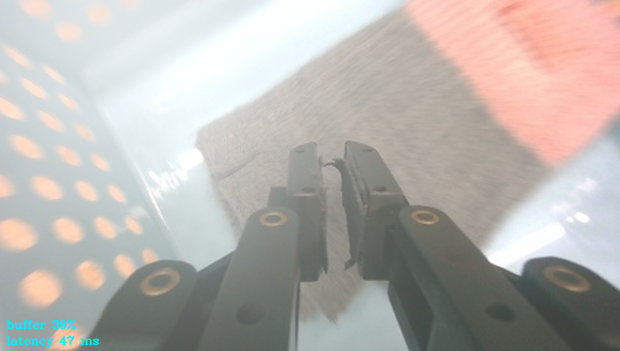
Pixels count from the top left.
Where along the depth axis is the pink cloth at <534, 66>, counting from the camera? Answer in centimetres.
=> 16.0 cm
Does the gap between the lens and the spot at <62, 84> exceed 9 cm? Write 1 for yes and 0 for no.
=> 1
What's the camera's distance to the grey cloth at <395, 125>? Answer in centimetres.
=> 15.9 cm
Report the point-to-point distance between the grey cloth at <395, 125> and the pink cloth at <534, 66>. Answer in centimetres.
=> 7.7 cm
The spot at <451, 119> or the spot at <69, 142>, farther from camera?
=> the spot at <451, 119>
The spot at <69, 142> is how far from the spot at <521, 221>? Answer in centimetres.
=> 19.5 cm
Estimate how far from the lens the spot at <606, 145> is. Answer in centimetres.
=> 15.0 cm
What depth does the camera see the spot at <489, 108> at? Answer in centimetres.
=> 16.0 cm
